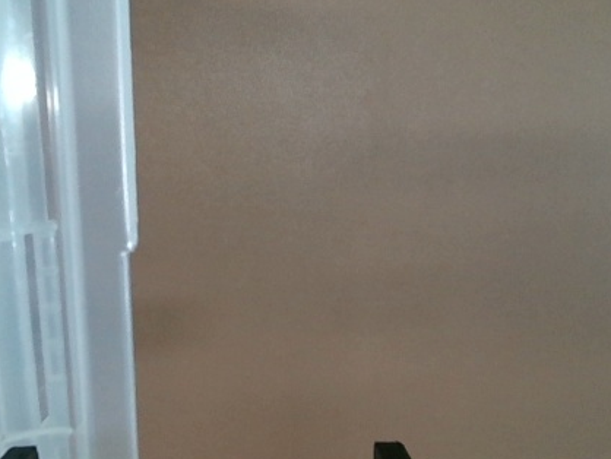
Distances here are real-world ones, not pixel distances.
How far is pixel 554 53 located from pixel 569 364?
0.719 ft

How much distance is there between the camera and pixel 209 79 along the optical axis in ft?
1.035

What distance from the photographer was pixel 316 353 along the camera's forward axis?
36.5cm

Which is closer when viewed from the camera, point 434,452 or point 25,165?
point 25,165

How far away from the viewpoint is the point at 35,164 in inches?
7.05

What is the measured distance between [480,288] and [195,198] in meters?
0.203

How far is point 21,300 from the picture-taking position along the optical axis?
0.196 metres

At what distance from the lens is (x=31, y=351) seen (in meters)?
0.196

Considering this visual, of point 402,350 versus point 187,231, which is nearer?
point 187,231

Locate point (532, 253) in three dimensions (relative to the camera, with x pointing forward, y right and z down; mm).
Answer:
(402, 153, 17)

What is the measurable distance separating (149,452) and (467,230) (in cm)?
24.9

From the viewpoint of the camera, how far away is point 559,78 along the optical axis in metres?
0.385

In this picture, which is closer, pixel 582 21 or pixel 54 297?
pixel 54 297

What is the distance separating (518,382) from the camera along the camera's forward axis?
0.418 m

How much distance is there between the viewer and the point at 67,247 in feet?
0.484

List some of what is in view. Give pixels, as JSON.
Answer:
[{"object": "clear box", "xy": [88, 187]}]

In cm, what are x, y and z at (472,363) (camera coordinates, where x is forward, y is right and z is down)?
(40.3, 11.5, 9.3)
